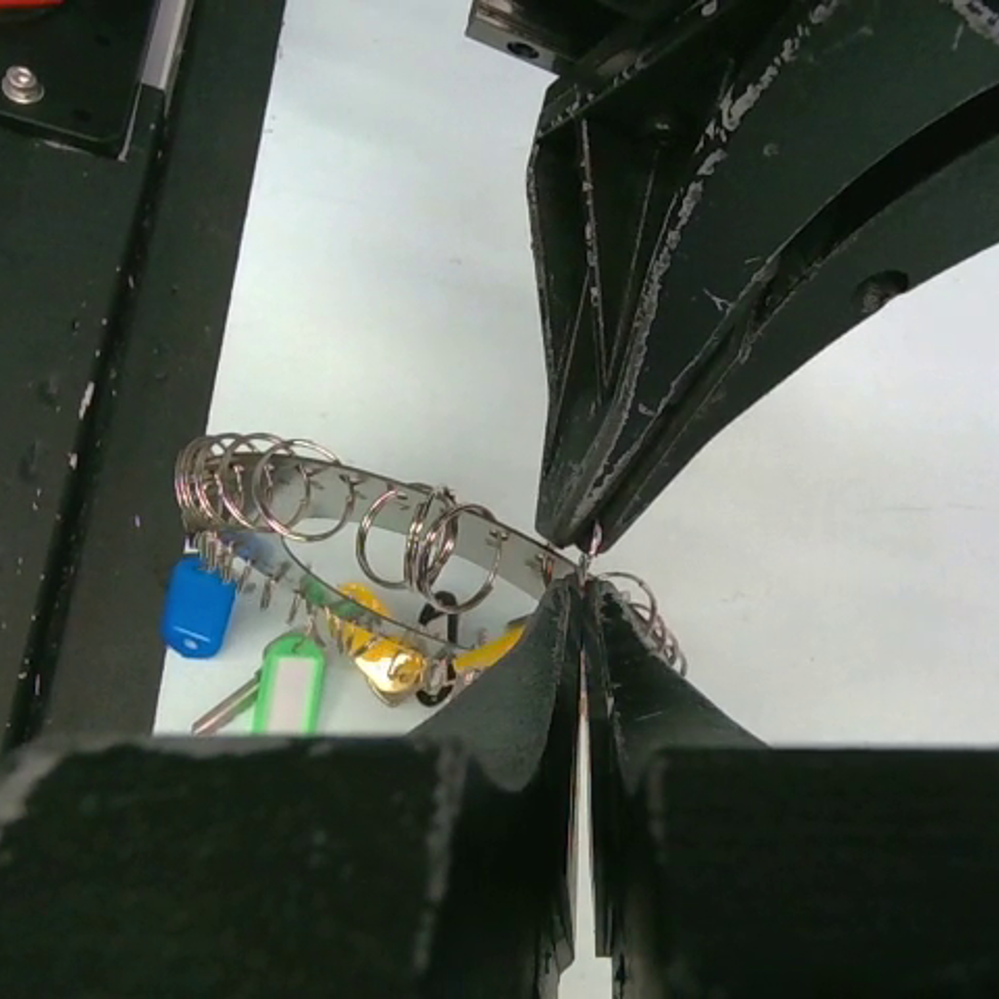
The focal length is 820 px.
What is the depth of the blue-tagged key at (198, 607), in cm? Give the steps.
Actual size ≈ 2.1 cm
Opposite edges: (168, 601), (229, 615)
Size in pixels = √((229 - 168)² + (615 - 601)²) = 63 px
Distance = focal length × actual size / size in pixels = 820 × 2.1 / 63 = 27.3 cm
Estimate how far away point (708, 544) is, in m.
0.420
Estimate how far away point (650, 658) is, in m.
0.103
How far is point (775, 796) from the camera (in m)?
0.033
